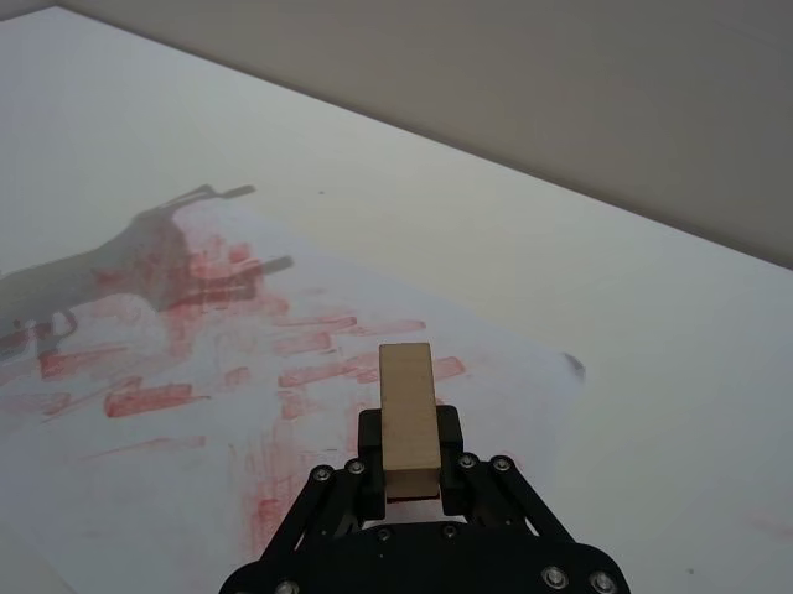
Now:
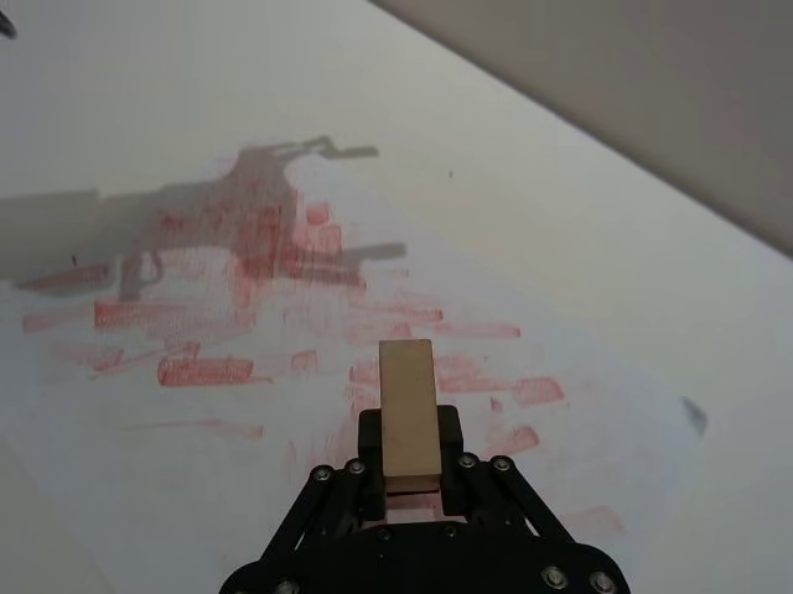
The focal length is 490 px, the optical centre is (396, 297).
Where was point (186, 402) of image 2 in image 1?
[134, 428]
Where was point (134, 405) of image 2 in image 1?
[85, 438]
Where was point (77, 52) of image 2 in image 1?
out of view
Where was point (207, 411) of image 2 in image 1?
[155, 431]
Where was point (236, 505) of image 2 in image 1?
[190, 503]
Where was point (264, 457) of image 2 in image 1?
[211, 460]
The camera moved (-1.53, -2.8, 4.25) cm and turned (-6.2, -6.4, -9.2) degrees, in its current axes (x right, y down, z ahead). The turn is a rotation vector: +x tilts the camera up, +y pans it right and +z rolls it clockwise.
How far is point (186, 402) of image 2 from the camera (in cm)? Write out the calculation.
Same point in image 1: (134, 428)
Lens distortion: small
With the camera's turn undone = (134, 428) rotated by (6.2, 6.4, 9.2) degrees = (192, 332)
Disparity in y = 332 − 402 = -70 px
Pixels from centre = 332 − 297 = 35 px
Depth = (focal length × move down − pixels from centre × move ahead) ÷ disparity = (490 × (-2.8) − 35 × 4.25) ÷ (-70) = (-1372 − 148.75) ÷ (-70) = -1520.75 ÷ (-70) = 21.7 cm
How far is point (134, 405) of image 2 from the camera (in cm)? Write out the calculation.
Same point in image 1: (85, 438)
Lens distortion: small
With the camera's turn undone = (85, 438) rotated by (6.2, 6.4, 9.2) degrees = (149, 333)
Disparity in y = 333 − 405 = -72 px
Pixels from centre = 333 − 297 = 36 px
Depth = (focal length × move down − pixels from centre × move ahead) ÷ disparity = (490 × (-2.8) − 36 × 4.25) ÷ (-72) = (-1372 − 153) ÷ (-72) = -1525 ÷ (-72) = 21.2 cm
